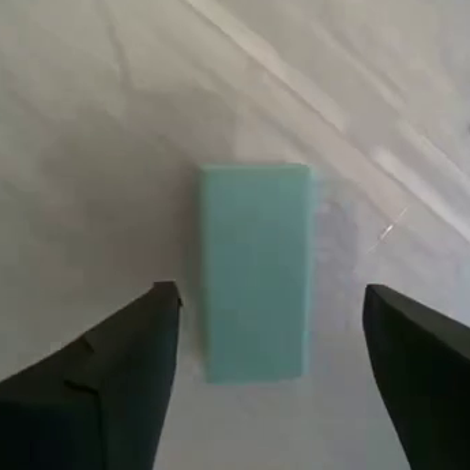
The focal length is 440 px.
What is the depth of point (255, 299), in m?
0.131
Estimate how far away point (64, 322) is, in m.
0.145
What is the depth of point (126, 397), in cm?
6.5
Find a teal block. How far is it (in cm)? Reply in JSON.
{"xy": [258, 199], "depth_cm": 12.6}
